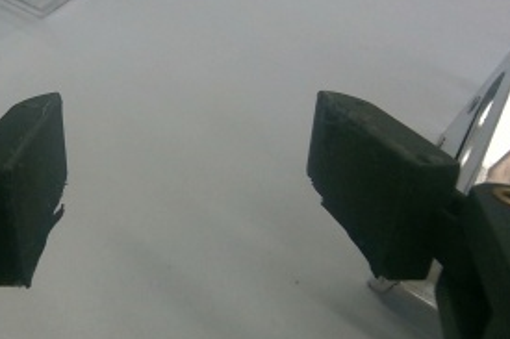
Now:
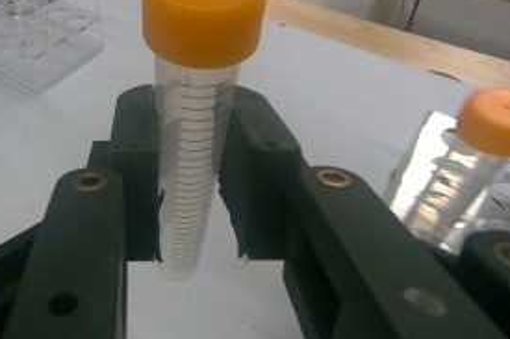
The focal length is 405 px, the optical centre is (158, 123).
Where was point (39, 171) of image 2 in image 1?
hidden
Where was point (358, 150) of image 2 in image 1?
[419, 81]
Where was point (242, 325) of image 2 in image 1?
[283, 281]
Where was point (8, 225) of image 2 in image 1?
hidden
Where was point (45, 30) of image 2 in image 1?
out of view
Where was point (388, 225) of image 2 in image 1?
on the gripper
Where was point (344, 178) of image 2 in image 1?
on the gripper
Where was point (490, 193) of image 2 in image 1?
out of view
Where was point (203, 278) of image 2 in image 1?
[236, 227]
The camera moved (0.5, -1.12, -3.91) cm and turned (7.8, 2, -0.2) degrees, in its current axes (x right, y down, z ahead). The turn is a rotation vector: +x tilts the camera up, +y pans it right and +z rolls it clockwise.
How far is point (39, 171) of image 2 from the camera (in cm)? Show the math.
Same point in image 1: hidden, so can't triangulate
Estimated depth ≈ 27.0 cm
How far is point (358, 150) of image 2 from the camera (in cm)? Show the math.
Same point in image 1: (419, 81)
Lens distortion: small
With the camera's turn undone = (419, 81) rotated by (-7.8, -2, 0.2) degrees = (398, 137)
Parallax in x = 398 - 358 = 40 px
Pixels from centre = 398 - 158 = 240 px
Depth = (focal length * move right - pixels from centre * move ahead) / parallax = (405 * 0.5 - 240 * (-3.91)) / 40 = (202.5 - (-938.4)) / 40 = 1140.9 / 40 = 28.5 cm
